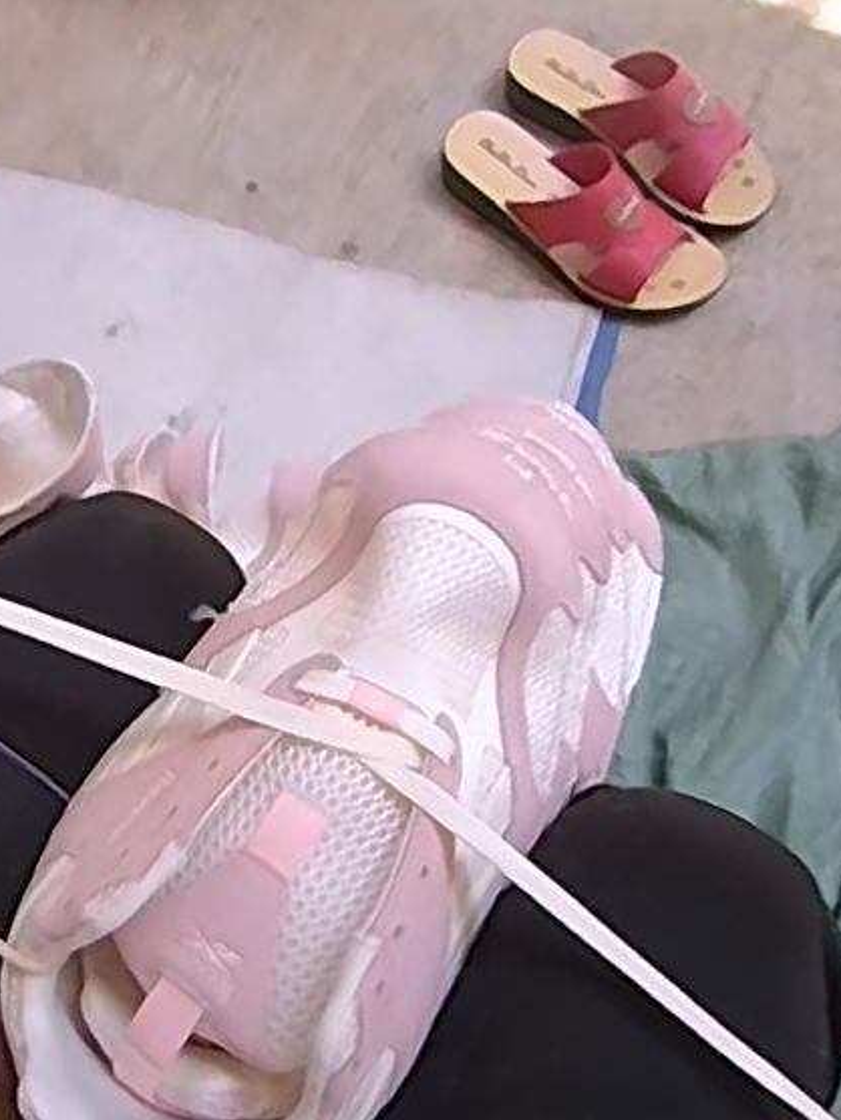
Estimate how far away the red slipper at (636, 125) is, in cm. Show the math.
Opposite edges: (520, 37), (771, 206)
Real size across the view ≈ 23.1 cm
Size in pixels = √((771 - 520)² + (206 - 37)²) = 303 px
Focal length ≈ 1190 px
Depth = focal length × real size / size in pixels = 1190 × 23.1 / 303 = 90.7 cm
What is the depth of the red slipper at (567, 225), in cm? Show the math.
Opposite edges: (463, 115), (697, 306)
Real size across the view ≈ 22.4 cm
Size in pixels = √((697 - 463)² + (306 - 115)²) = 302 px
Depth = focal length × real size / size in pixels = 1190 × 22.4 / 302 = 88.3 cm
